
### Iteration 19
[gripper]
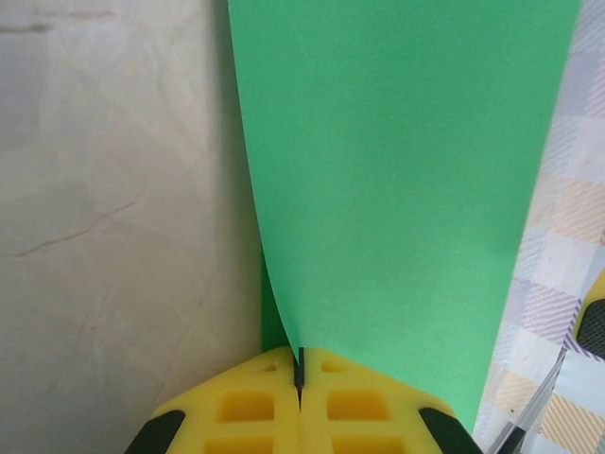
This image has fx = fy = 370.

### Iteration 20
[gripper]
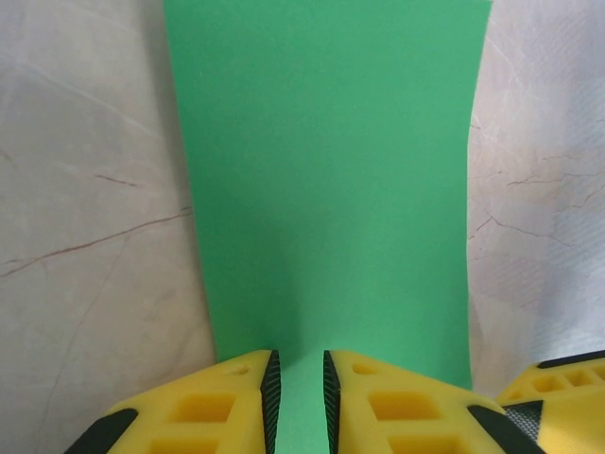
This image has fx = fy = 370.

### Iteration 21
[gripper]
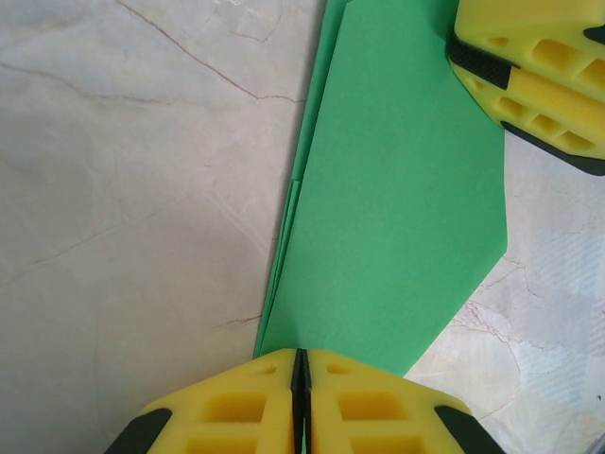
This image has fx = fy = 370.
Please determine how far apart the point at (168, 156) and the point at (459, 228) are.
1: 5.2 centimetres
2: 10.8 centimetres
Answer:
2
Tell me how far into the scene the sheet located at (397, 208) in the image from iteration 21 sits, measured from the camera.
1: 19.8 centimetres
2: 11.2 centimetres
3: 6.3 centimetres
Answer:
2
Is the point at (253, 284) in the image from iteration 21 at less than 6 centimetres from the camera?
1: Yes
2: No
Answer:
2
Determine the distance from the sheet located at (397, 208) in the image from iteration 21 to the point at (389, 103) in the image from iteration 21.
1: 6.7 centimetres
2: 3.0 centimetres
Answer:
2
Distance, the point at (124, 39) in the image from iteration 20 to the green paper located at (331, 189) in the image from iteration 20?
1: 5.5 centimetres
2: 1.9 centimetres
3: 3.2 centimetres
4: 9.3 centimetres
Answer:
1
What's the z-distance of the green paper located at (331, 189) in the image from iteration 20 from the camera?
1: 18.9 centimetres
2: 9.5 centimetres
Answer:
2
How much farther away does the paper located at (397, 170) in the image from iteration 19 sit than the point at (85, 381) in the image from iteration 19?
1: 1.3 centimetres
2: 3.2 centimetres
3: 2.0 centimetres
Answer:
2
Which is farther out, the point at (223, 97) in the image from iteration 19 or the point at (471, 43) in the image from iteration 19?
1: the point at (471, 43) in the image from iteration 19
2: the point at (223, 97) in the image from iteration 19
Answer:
1
